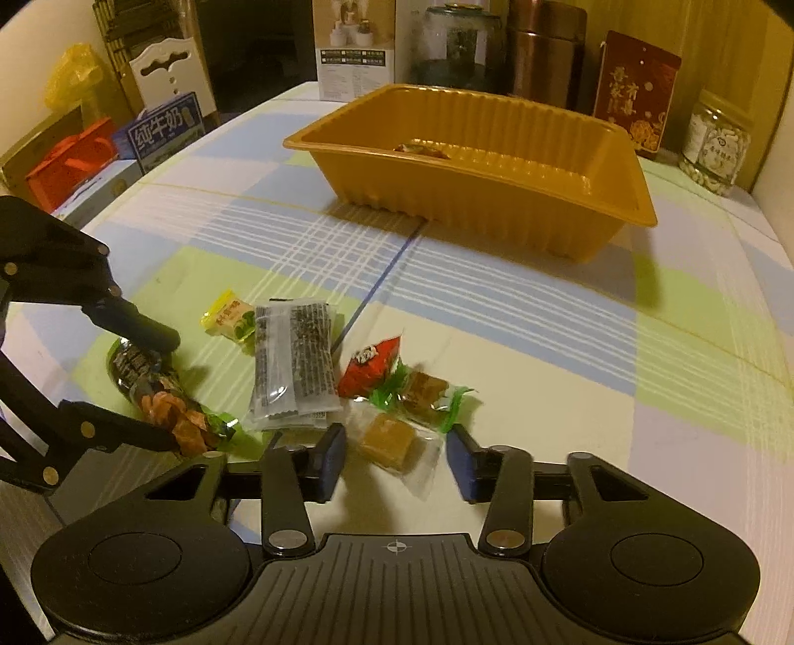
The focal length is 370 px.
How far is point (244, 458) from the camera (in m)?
0.167
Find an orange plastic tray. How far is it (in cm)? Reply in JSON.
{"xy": [552, 158], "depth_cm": 33.3}
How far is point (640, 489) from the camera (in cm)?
6.3
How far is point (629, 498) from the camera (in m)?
0.064
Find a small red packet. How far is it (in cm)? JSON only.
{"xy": [367, 370], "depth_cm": 17.0}
